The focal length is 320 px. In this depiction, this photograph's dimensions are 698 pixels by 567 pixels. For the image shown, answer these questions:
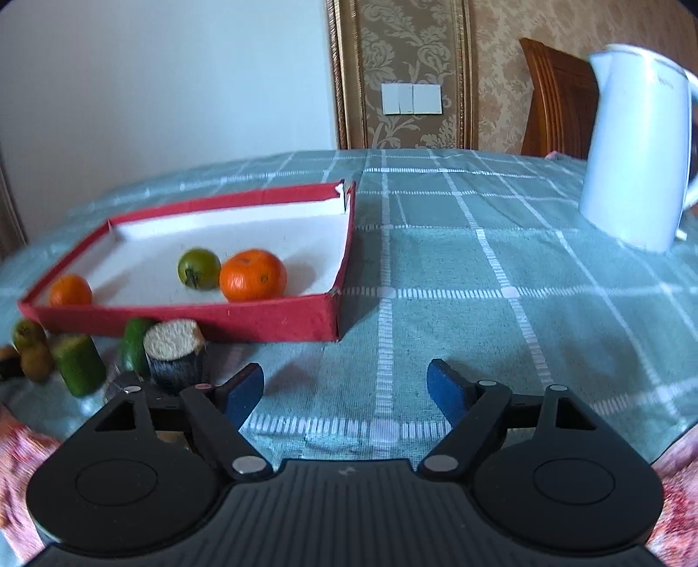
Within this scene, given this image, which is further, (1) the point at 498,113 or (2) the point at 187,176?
(1) the point at 498,113

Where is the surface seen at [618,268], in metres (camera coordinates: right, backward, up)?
(0.261, -0.230, 0.021)

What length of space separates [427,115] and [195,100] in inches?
26.39

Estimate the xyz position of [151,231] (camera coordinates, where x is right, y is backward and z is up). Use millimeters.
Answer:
(-239, -345, 72)

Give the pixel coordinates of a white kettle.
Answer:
(637, 148)

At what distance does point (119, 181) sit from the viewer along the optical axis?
32.25 inches

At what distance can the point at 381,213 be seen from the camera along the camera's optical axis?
13.37 inches

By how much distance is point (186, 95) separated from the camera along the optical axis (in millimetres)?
733

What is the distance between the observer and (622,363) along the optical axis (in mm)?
147

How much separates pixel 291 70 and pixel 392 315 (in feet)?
2.819

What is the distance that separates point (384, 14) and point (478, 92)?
0.389 metres

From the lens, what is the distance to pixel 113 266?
295 mm

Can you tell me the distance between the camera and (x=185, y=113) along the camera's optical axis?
761 mm

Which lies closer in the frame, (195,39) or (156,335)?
(156,335)

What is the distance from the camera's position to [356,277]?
245 millimetres

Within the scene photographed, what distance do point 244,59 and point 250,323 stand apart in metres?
0.881

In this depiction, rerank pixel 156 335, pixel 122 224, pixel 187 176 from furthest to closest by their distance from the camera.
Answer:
1. pixel 187 176
2. pixel 122 224
3. pixel 156 335

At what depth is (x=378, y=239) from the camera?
0.293 metres
